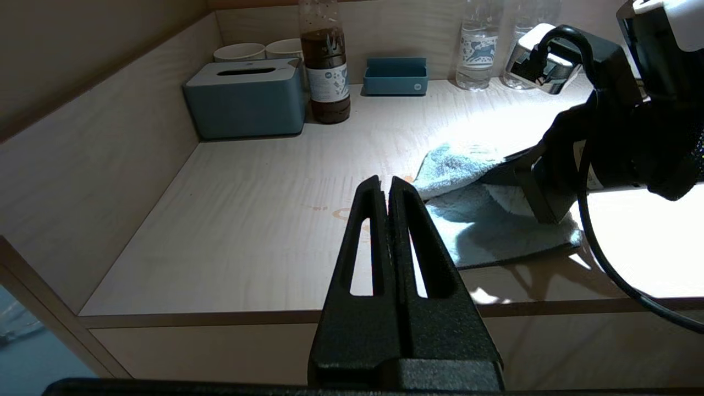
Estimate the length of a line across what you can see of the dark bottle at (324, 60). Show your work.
Real span ≈ 6.1 cm
Edge pixels: (304, 63), (345, 58)
Span in pixels = √((345 - 304)² + (63 - 58)²) = 41 px
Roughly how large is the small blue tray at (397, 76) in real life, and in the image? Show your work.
Real span ≈ 11.7 cm
Edge pixels: (364, 76), (427, 76)
Span in pixels = 427 - 364 = 63 px
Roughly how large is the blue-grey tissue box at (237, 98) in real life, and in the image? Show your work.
Real span ≈ 16.8 cm
Edge pixels: (187, 102), (302, 95)
Span in pixels = √((302 - 187)² + (102 - 95)²) = 115 px
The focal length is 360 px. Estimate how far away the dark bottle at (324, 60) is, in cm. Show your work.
Depth = focal length × real span / span in pixels = 360 × 6.1 / 41 = 53.6 cm
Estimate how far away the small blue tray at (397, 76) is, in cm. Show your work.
Depth = focal length × real span / span in pixels = 360 × 11.7 / 63 = 66.9 cm
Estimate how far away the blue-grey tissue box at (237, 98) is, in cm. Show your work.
Depth = focal length × real span / span in pixels = 360 × 16.8 / 115 = 52.6 cm
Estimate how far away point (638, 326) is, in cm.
32.7
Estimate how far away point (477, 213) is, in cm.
39.3
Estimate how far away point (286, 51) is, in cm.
64.8
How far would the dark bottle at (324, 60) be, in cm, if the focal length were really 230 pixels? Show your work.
Depth = focal length × real span / span in pixels = 230 × 6.1 / 41 = 34.2 cm
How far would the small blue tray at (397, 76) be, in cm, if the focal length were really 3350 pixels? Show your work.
Depth = focal length × real span / span in pixels = 3350 × 11.7 / 63 = 622.1 cm
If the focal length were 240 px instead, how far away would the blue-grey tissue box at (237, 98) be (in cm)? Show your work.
Depth = focal length × real span / span in pixels = 240 × 16.8 / 115 = 35.1 cm
